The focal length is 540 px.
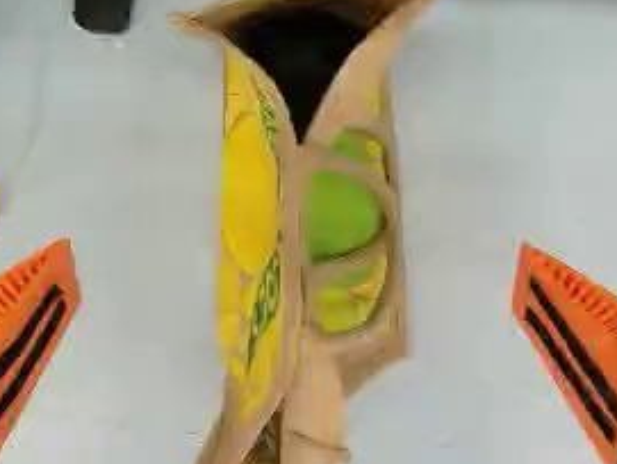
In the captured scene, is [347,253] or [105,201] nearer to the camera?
[347,253]

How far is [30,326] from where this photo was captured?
0.494ft

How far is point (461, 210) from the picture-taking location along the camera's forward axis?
687mm

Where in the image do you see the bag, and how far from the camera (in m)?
(251, 212), 0.565 m

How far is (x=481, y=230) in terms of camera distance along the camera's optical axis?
688 mm

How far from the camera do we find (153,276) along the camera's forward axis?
70.1 cm

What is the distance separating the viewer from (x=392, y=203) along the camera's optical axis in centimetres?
63.0

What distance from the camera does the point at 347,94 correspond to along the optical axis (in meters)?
0.41

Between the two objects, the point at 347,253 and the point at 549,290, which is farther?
the point at 347,253

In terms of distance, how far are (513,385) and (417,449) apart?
13.9 cm

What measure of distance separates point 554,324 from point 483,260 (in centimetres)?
55.1

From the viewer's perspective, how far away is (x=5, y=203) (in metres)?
0.70

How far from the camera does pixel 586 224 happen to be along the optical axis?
68.5 centimetres

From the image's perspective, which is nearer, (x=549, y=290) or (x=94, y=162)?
(x=549, y=290)

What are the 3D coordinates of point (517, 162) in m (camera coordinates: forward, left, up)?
(0.681, -0.260, 0.089)

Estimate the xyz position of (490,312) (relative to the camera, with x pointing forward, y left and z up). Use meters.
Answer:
(0.696, -0.221, -0.094)

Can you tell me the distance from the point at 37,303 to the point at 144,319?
1.883 feet

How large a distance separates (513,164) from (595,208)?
4.41 inches
